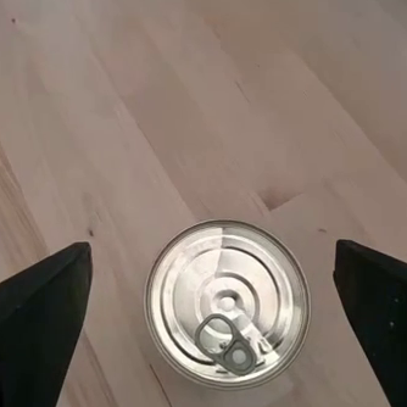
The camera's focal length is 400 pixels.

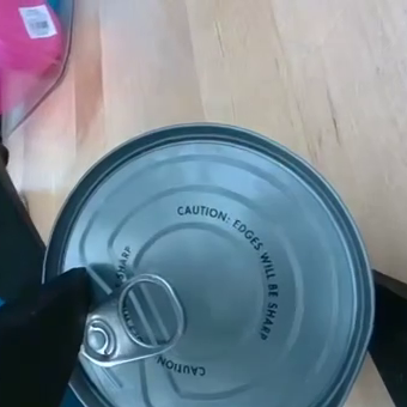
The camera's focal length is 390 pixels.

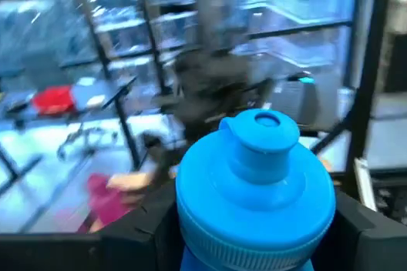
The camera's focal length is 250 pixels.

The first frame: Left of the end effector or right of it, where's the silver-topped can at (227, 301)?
right
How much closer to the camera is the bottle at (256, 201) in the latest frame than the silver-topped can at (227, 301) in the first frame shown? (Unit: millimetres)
135
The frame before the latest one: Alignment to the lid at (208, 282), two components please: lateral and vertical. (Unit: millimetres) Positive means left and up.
2, 9
